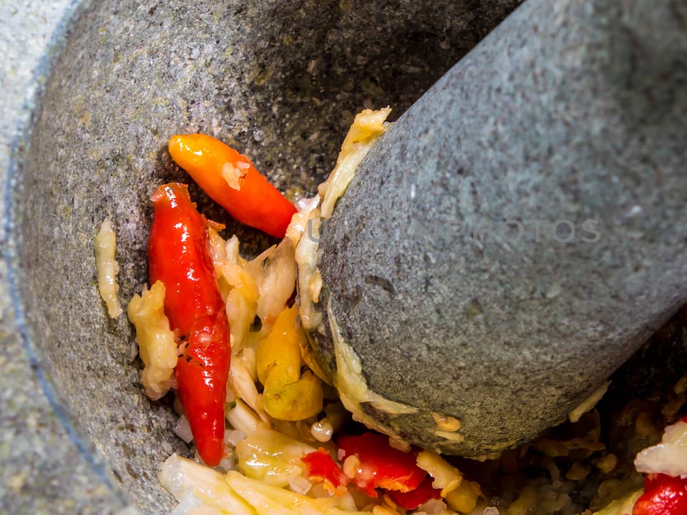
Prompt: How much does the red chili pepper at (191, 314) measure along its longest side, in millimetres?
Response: 42

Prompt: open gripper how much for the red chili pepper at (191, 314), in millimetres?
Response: 9

